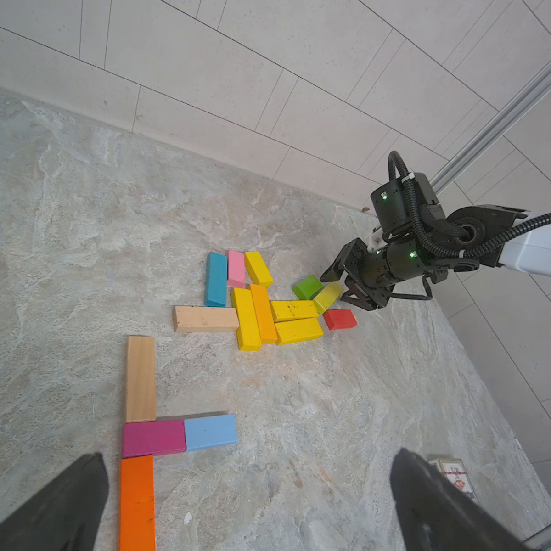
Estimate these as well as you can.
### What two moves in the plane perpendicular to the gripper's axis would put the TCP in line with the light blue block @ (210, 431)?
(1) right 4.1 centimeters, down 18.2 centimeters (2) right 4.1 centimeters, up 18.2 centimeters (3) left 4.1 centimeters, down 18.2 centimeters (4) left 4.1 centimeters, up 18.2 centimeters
3

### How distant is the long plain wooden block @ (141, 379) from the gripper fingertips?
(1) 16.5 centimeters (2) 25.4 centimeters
2

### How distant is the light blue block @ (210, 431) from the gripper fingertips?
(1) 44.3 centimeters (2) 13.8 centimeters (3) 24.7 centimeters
3

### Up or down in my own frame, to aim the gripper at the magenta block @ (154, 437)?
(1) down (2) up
1

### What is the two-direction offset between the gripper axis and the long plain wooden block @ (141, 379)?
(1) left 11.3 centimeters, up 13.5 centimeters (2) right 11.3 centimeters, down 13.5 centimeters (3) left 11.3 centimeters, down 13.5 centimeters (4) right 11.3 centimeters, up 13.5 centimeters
3

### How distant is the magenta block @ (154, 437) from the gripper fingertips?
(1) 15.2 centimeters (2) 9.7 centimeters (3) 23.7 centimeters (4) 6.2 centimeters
3

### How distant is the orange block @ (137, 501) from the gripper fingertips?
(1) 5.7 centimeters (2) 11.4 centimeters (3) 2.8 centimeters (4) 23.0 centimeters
4

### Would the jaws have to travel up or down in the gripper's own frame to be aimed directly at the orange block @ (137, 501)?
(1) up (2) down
2

